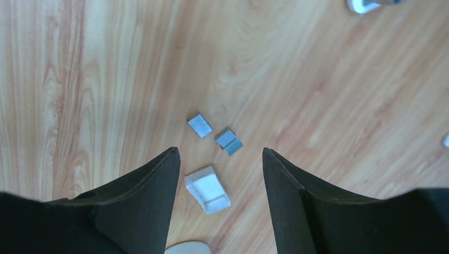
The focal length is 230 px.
Can you confirm the jaws are lined up with the small white tray at column 208, row 189 to within 4 cm? (Y/N)

N

